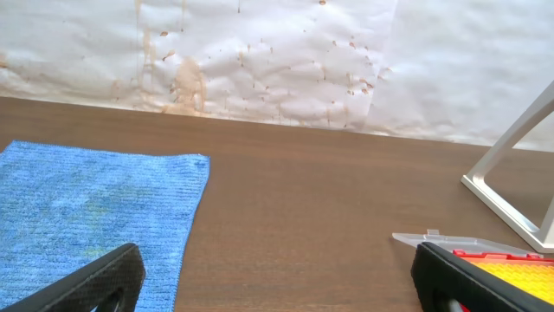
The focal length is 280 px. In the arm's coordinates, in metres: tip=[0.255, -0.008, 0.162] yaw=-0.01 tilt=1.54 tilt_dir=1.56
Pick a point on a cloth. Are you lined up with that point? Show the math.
Cloth: pixel (89, 200)
Where the gripper would land, going straight down: below the image
Offset right in the image ≈ -0.213 m
Offset up in the image ≈ 0.190 m
Image right, in the arm's axes = (cos(yaw), sin(yaw)) = (cos(-0.01), sin(-0.01)) = (1.000, -0.010)
Image up, in the arm's axes = (-sin(yaw), cos(yaw)) = (0.010, 1.000)
Move = offset right × image right + offset up × image up = -0.213 × (1.000, -0.010) + 0.190 × (0.010, 1.000) = (-0.211, 0.192) m
New position = tip + move = (0.255, -0.008) + (-0.211, 0.192) = (0.044, 0.184) m
Length of the move = √((-0.211)² + 0.192²) = 0.285 m
Lined up (within 0.02 m)? 0.285 ≥ 0.02, so no
